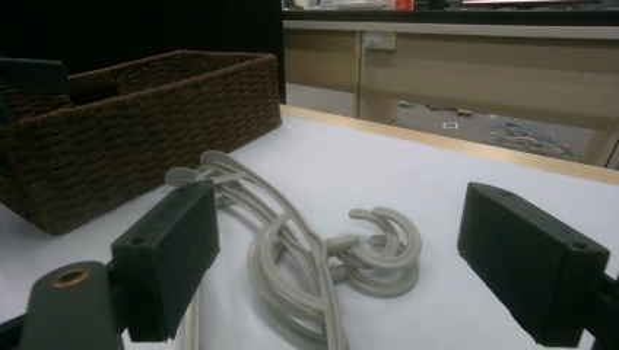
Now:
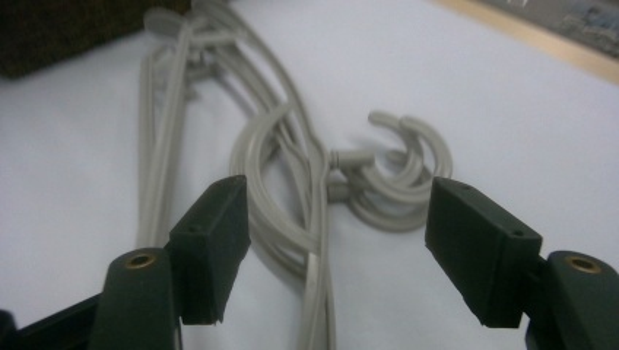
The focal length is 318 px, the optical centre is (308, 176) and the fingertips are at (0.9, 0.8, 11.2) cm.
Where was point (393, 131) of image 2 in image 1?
[370, 221]
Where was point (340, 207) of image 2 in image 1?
[343, 286]
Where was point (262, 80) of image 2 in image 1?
[263, 205]
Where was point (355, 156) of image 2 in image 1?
[345, 240]
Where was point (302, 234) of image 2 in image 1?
[315, 299]
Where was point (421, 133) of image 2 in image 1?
[391, 217]
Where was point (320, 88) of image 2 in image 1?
[308, 203]
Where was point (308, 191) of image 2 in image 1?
[315, 274]
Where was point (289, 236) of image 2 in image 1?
[304, 304]
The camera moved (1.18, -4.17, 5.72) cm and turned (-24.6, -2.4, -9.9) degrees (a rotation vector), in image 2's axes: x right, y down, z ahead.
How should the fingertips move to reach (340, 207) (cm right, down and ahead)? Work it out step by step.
Match in image 1: (343, 286)
Lens distortion: small
Corrected for the turn = (343, 286) rotated by (24.6, 2.4, 9.9) degrees = (347, 151)
Parallax in y = 151 - 207 = -56 px
Pixels from centre = 151 - 176 = -25 px
Depth = (focal length * move down - pixels from centre * move ahead) / parallax = (318 * (-4.17) - (-25) * 5.72) / (-56) = (-1326.06 - (-143)) / (-56) = -1183.06 / (-56) = 21.1 cm
Right of the camera = (x - centre x) * depth / focal length = (340 - 308) * 21.1 / 318 = 2.1 cm
Down from the camera = (y - centre y) * depth / focal length = (207 - 176) * 21.1 / 318 = 2.1 cm
From the fingertips = (right, down, depth) - fingertips = (2.1, 2.1, 21.1) - (0.9, 0.8, 11.2) = (1.2, 1.3, 9.9) cm
Is that point where the fingertips would close? no
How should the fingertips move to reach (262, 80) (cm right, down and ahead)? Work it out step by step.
Match in image 1: (263, 205)
Lens distortion: small
Corrected for the turn = (263, 205) rotated by (24.6, 2.4, 9.9) degrees = (282, 57)
Parallax in y = 57 - 80 = -23 px
Pixels from centre = 57 - 176 = -119 px
Depth = (focal length * move down - pixels from centre * move ahead) / parallax = (318 * (-4.17) - (-119) * 5.72) / (-23) = (-1326.06 - (-680.68)) / (-23) = -645.38 / (-23) = 28.1 cm
Right of the camera = (x - centre x) * depth / focal length = (262 - 308) * 28.1 / 318 = -4.1 cm
Down from the camera = (y - centre y) * depth / focal length = (80 - 176) * 28.1 / 318 = -8.5 cm
From the fingertips = (right, down, depth) - fingertips = (-4.1, -8.5, 28.1) - (0.9, 0.8, 11.2) = (-5.0, -9.3, 16.9) cm
Is that point where the fingertips would close? no
